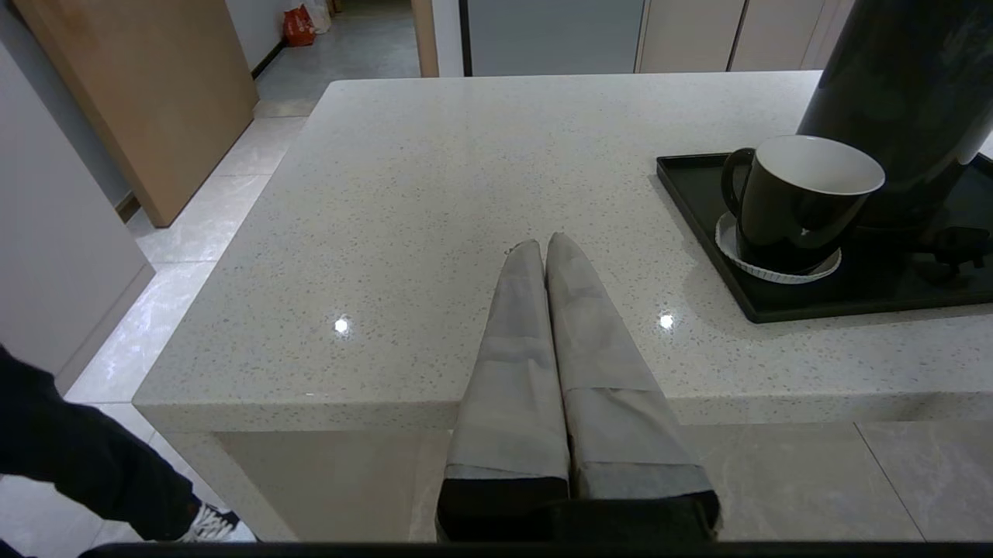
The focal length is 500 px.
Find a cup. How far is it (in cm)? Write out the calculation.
Pixel: (811, 180)
Endpoints: (744, 259), (827, 139)
Apparent span = sqrt((827 - 744)**2 + (259 - 139)**2) = 146 px
True span ~ 11.5 cm
Distance = focal length * true span / apparent span = 500 * 11.5 / 146 = 39.4 cm
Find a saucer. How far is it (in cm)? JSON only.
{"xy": [725, 237], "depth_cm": 44.7}
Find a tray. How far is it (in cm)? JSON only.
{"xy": [884, 280], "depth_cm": 41.9}
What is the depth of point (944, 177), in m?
0.420
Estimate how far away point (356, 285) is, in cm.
42.2
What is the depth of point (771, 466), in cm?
105.7
